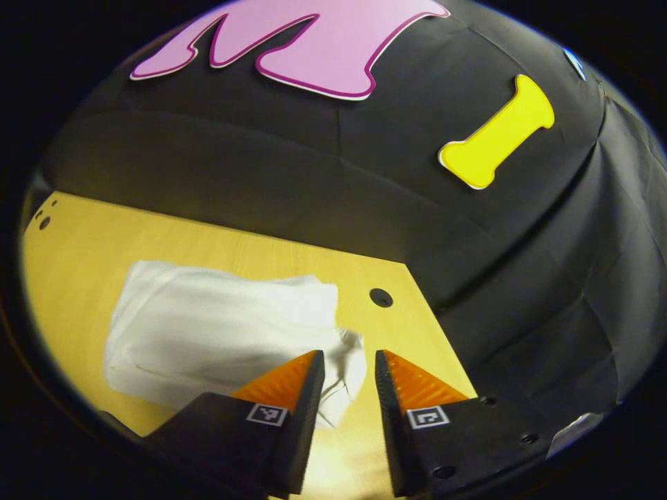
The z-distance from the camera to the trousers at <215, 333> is 23.2 cm.
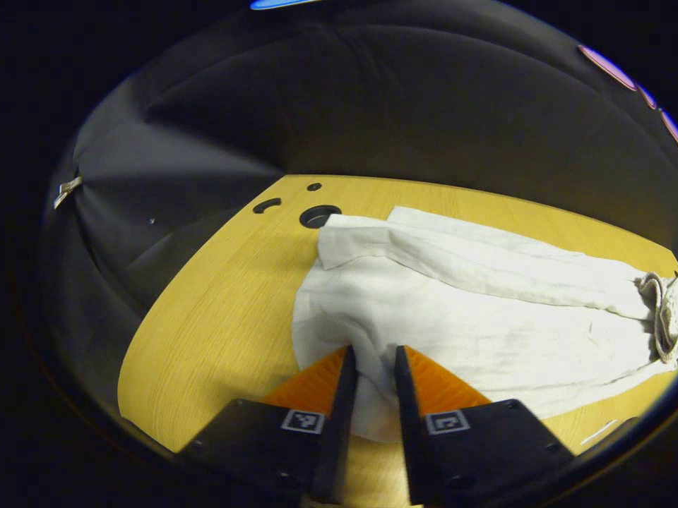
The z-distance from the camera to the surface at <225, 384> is 12.9 cm.
